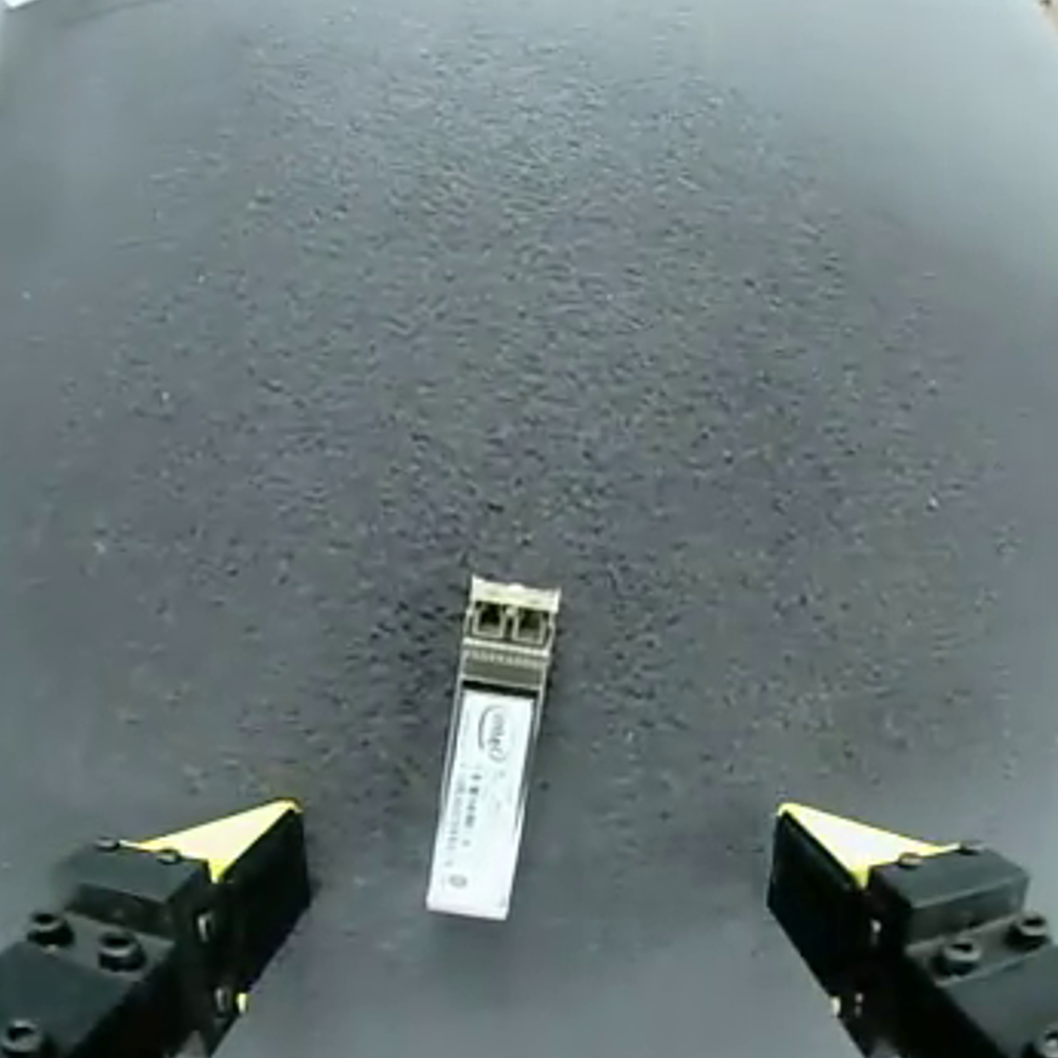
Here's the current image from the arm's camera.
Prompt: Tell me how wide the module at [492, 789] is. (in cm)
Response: 1.3 centimeters.

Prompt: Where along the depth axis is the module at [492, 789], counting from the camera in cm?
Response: 9.5 centimeters.

